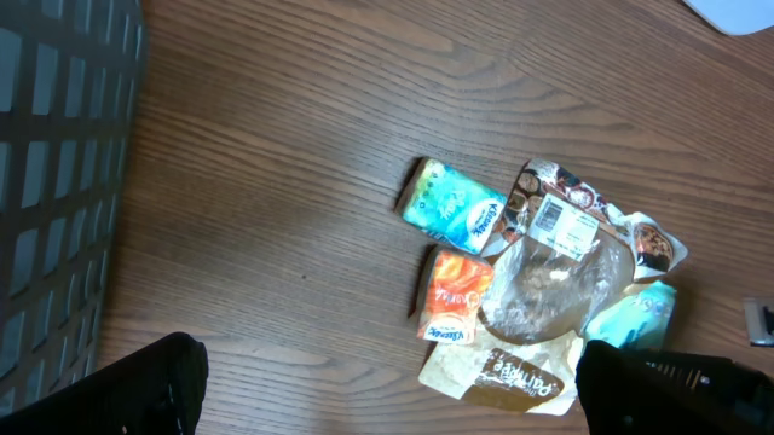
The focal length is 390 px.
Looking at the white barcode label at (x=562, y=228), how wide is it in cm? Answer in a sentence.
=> The true width of the white barcode label at (x=562, y=228) is 4.1 cm.
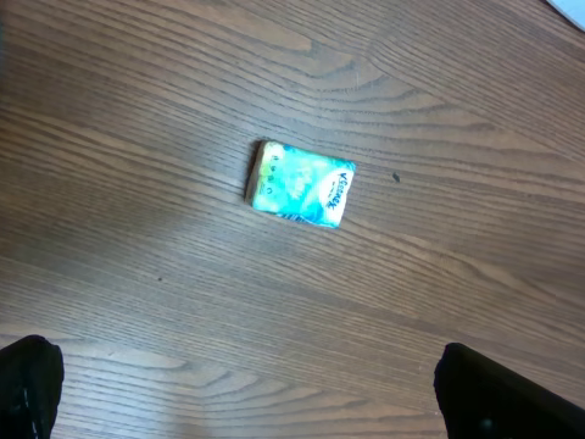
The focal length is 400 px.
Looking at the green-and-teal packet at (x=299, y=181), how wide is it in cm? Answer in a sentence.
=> The true width of the green-and-teal packet at (x=299, y=181) is 5.2 cm.
